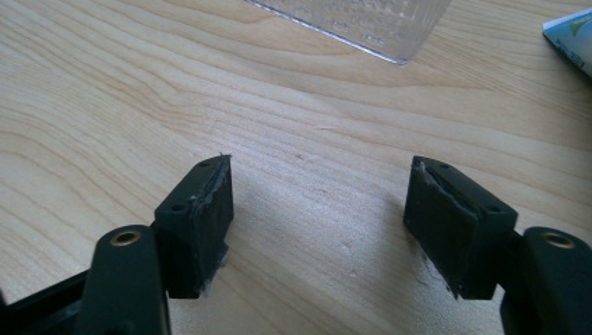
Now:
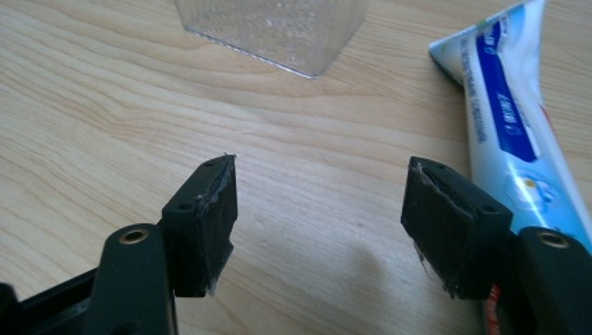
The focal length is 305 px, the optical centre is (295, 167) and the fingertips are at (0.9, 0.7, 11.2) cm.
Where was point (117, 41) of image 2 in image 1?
[167, 11]
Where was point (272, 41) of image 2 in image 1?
[348, 15]
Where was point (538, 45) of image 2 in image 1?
out of view
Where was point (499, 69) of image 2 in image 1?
out of view
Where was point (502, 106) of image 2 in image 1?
out of view
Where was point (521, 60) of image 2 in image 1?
out of view
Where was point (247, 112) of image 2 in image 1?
[323, 103]
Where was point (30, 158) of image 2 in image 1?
[72, 148]
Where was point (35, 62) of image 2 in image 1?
[77, 33]
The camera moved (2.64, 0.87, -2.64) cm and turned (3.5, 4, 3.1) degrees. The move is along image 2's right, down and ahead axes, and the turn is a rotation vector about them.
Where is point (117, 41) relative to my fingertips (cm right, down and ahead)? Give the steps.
In image 1: (167, 11)
Lens distortion: small
Corrected for the turn = (167, 11) rotated by (-3.5, -4, -3.1) degrees = (137, 37)
Disparity in x = 137 - 117 = 20 px
Pixels from centre = 137 - 295 = -158 px
Depth = (focal length * move right - pixels from centre * move ahead) / disparity = (305 * 2.64 - (-158) * (-2.64)) / 20 = (805.2 - 417.12) / 20 = 388.08 / 20 = 19.4 cm
Right of the camera = (x - centre x) * depth / focal length = (117 - 295) * 19.4 / 305 = -11.3 cm
Down from the camera = (y - centre y) * depth / focal length = (41 - 167) * 19.4 / 305 = -8.0 cm
From the fingertips = (right, down, depth) - fingertips = (-11.3, -8.0, 19.4) - (0.9, 0.7, 11.2) = (-12.2, -8.7, 8.2) cm
Between the fingers? no
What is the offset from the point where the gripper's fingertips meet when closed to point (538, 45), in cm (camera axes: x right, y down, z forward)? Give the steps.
In image 1: out of view, so can't triangulate
Estimated depth ≈ 15.0 cm
Right of the camera ≈ 12.1 cm
Down from the camera ≈ -6.1 cm
From the fingertips = (right, down, depth) - fingertips = (12.1, -6.1, 15.0) - (0.9, 0.7, 11.2) = (11.2, -6.8, 3.8) cm
Between the fingers? no
